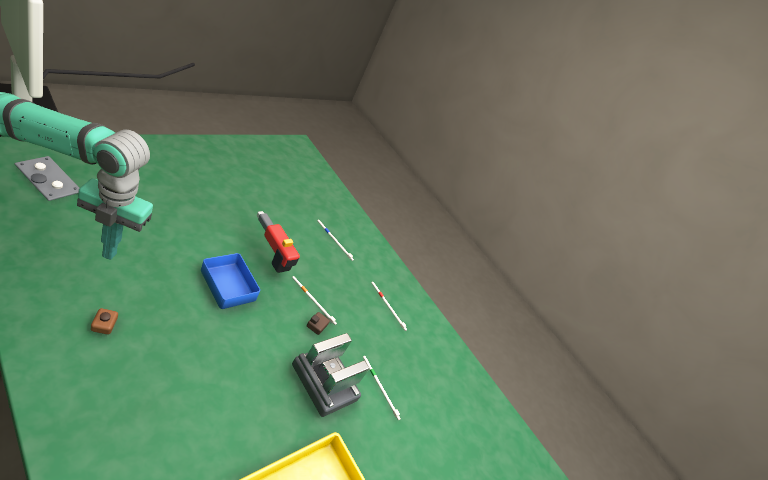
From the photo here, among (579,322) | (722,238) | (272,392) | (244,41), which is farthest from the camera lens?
(244,41)

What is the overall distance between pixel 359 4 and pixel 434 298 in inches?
91.27

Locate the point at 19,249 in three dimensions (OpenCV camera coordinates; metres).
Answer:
(-0.962, 0.025, 1.308)

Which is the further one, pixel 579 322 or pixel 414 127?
pixel 414 127

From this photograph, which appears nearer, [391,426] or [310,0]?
[391,426]

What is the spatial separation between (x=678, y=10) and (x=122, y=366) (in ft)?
9.61

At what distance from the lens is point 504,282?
3.50m

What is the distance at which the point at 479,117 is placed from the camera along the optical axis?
11.532 feet

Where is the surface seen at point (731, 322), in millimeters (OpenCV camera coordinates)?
(1796, 426, 2562)

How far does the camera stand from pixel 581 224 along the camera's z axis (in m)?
3.08

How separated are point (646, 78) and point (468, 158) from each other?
1271mm

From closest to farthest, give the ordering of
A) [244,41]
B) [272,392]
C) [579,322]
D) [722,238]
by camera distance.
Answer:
[272,392] → [722,238] → [579,322] → [244,41]

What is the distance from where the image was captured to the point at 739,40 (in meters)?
2.37

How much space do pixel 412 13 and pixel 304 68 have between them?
3.085ft

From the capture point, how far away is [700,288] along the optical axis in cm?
264.4

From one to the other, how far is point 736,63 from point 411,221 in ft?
6.65

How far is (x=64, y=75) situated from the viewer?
9.717 ft

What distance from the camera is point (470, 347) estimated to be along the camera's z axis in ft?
9.48

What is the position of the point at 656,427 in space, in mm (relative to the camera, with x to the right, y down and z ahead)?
(1603, 1103, 2915)

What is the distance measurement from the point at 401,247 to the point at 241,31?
1.84 meters

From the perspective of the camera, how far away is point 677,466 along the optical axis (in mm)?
2859

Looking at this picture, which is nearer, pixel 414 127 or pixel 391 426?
pixel 391 426

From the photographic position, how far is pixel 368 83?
430.1 centimetres
